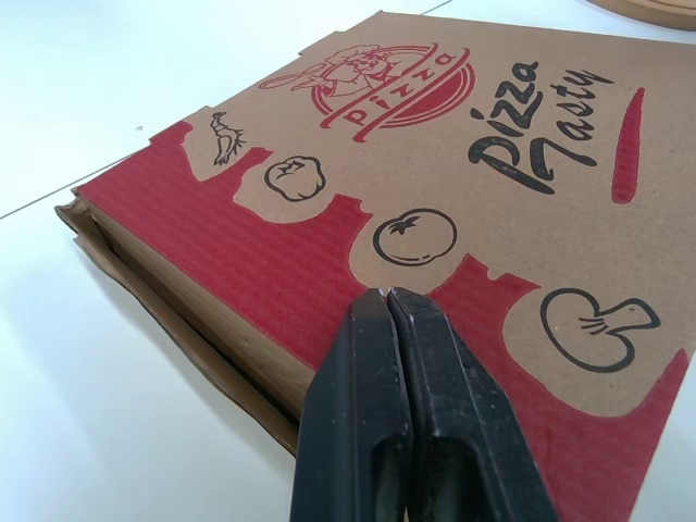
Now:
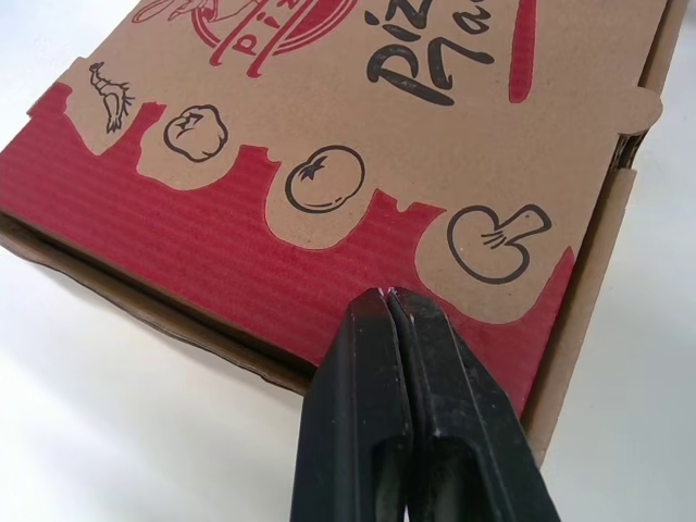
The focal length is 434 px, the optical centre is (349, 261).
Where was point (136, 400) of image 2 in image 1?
[142, 432]
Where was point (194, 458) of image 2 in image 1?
[186, 508]
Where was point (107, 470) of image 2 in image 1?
[93, 500]
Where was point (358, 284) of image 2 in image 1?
hidden
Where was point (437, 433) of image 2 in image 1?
on the gripper
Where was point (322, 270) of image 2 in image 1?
hidden
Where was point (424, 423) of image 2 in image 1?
on the gripper
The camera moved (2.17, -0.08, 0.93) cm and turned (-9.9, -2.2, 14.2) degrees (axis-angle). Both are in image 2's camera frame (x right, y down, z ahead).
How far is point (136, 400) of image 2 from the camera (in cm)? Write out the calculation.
In image 1: (142, 432)
Lens distortion: small
Without the rotation = (142, 432) rotated by (9.9, 2.2, -14.2) degrees = (209, 388)
Disparity in x = 209 − 136 = 73 px
Pixels from centre = 209 − 349 = -140 px
Depth = (focal length × move right − pixels from centre × move ahead) ÷ disparity = (434 × 2.17 − (-140) × 0.93) ÷ 73 = (941.78 − (-130.2)) ÷ 73 = 1071.98 ÷ 73 = 14.7 cm
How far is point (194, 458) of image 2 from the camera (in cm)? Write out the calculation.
In image 1: (186, 508)
Lens distortion: small
Without the rotation = (186, 508) rotated by (9.9, 2.2, -14.2) degrees = (268, 442)
Disparity in x = 268 − 194 = 74 px
Pixels from centre = 268 − 349 = -81 px
Depth = (focal length × move right − pixels from centre × move ahead) ÷ disparity = (434 × 2.17 − (-81) × 0.93) ÷ 74 = (941.78 − (-75.33)) ÷ 74 = 1017.11 ÷ 74 = 13.7 cm
